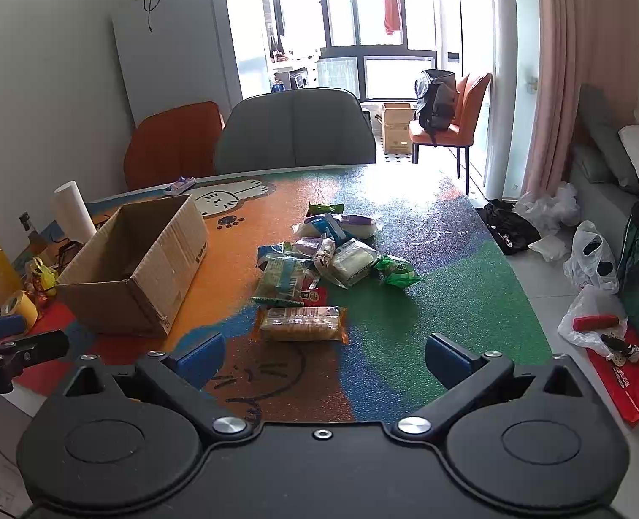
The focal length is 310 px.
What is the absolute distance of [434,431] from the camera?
55 millimetres

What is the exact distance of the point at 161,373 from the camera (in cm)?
7.5

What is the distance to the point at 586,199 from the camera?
4.307 ft

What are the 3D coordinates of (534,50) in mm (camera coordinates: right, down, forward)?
(1245, -1214, 1199)

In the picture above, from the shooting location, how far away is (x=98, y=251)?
401 mm

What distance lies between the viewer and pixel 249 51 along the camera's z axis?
107.3 cm

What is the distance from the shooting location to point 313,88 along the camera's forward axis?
2.769ft

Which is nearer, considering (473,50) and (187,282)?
(187,282)

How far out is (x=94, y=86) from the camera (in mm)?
857

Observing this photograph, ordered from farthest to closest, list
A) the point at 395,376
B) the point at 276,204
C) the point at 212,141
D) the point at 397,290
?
the point at 212,141, the point at 276,204, the point at 397,290, the point at 395,376

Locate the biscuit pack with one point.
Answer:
[301, 323]

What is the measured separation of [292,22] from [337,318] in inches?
132.18

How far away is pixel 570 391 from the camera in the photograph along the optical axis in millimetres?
60

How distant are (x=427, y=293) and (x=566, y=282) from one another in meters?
1.483

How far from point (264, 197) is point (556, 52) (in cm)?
177.1

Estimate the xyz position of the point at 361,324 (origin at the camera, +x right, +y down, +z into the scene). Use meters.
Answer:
(0.048, 0.074, 0.352)

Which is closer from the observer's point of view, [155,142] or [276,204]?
[276,204]

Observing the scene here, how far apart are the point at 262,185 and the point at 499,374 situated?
0.657 metres
